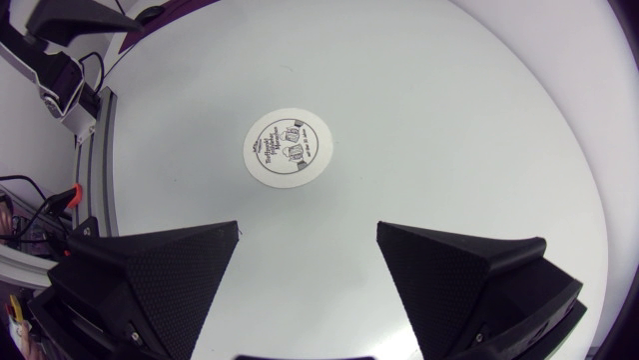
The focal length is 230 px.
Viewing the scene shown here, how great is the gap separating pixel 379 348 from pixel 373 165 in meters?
0.193

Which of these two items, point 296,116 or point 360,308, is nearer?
point 360,308

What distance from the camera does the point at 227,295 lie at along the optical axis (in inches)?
7.42

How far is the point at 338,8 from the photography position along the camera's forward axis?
0.377 meters

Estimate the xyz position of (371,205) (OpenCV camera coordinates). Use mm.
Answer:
(61, 37, 221)

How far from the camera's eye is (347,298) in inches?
7.32

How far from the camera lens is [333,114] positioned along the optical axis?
26.6cm

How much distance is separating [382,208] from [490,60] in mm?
413

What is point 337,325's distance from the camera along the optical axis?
0.575 feet

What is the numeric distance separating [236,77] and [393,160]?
244mm

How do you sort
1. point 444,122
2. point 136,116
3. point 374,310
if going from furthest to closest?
1. point 136,116
2. point 444,122
3. point 374,310

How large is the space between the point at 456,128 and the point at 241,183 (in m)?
0.277

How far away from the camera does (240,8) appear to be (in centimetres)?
40.5

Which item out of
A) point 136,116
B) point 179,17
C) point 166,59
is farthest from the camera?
point 179,17

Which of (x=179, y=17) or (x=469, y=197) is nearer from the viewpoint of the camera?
(x=469, y=197)

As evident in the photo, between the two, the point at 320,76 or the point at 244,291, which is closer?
the point at 244,291

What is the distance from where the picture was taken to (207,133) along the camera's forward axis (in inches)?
10.40

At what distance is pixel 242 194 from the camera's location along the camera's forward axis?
0.231m

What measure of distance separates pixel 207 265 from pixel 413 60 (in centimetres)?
37.2

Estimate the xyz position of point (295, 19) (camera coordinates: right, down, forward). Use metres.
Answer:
(-0.030, -0.280, 0.362)

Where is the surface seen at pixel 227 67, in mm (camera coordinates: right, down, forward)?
(-131, -157, 313)

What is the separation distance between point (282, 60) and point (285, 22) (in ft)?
0.397

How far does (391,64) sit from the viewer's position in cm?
30.2
